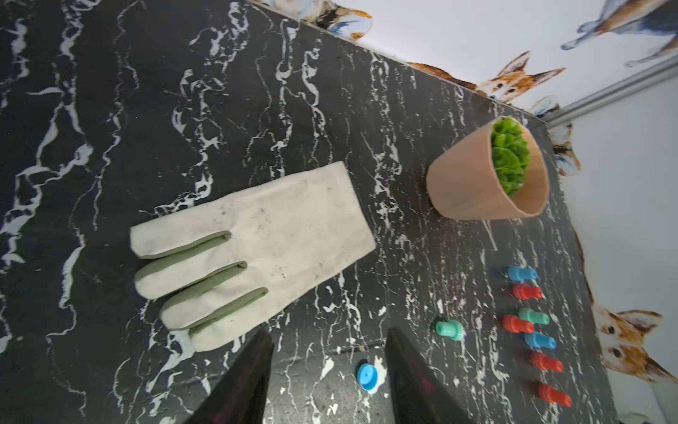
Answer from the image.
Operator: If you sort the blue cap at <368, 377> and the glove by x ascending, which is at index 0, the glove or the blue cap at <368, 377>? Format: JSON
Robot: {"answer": "the glove"}
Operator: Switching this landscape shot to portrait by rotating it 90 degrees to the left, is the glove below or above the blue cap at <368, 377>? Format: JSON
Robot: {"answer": "below"}
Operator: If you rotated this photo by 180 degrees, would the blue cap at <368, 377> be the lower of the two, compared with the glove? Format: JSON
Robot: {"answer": "no"}
